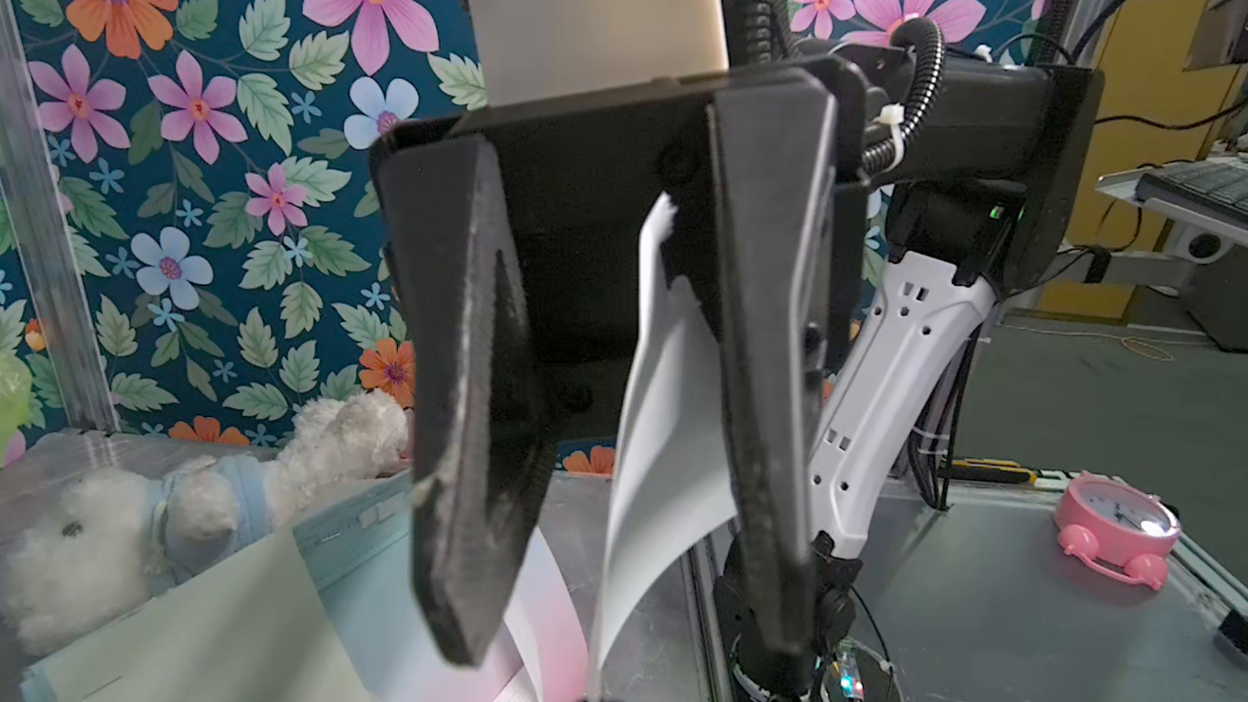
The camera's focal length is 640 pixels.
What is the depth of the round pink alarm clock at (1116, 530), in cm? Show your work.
Physical span ≈ 10.6 cm
Edge pixels: (1099, 573), (1133, 488)
Span in pixels = √((1133 − 1099)² + (573 − 488)²) = 92 px
Depth = focal length × physical span / span in pixels = 640 × 10.6 / 92 = 73.7 cm
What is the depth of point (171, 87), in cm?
64.5
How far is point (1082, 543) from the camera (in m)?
0.700
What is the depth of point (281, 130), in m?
0.662
